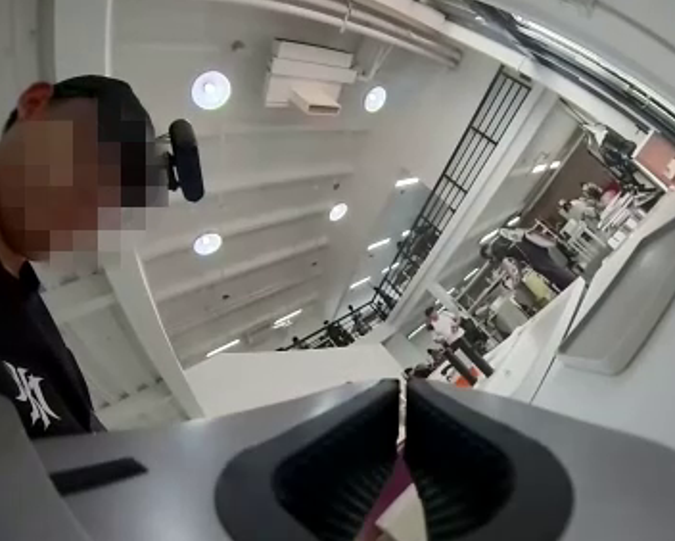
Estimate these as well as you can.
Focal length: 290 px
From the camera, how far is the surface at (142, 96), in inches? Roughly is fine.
127 in

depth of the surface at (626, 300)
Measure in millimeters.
408 mm

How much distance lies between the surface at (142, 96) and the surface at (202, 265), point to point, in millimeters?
3301 mm

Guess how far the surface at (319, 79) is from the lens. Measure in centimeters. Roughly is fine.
413 cm

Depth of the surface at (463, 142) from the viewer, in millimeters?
5035 mm

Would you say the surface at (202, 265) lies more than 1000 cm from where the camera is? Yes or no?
no

